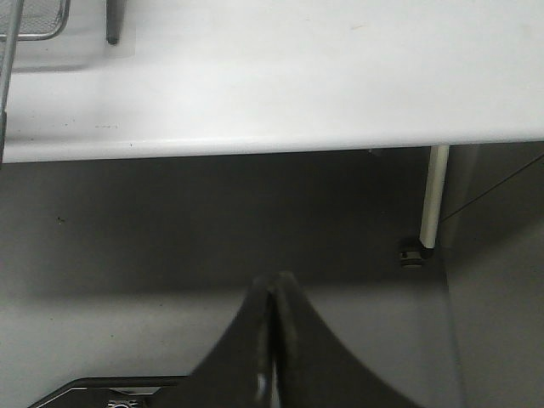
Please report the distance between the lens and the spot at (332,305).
1.101 m.
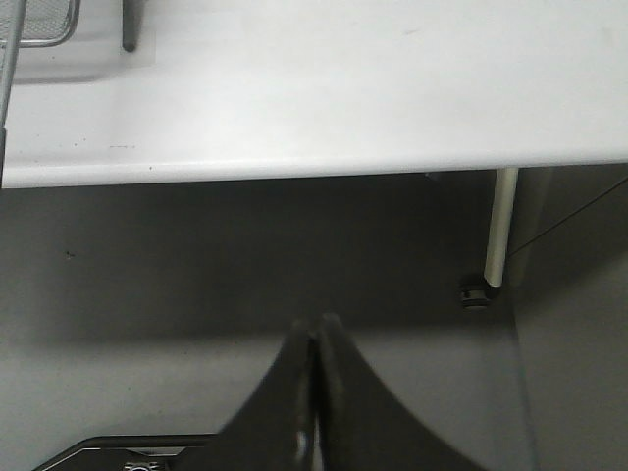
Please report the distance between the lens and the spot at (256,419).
0.072 m.
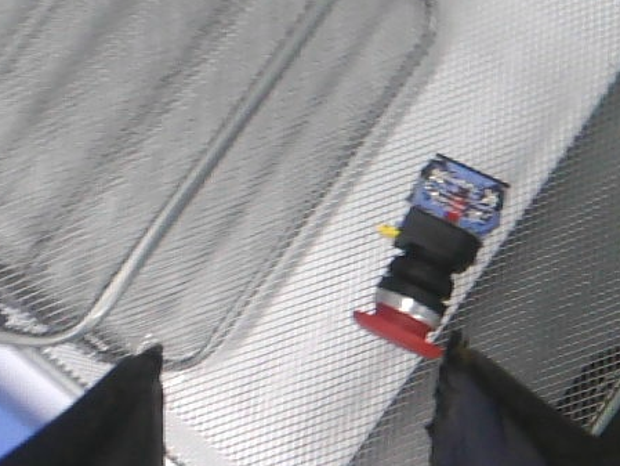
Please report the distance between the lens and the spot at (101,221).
0.393 m.
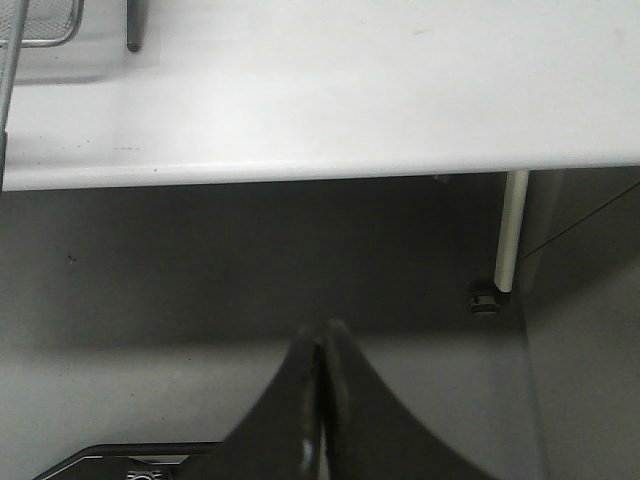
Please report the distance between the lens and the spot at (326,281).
1.155 m.
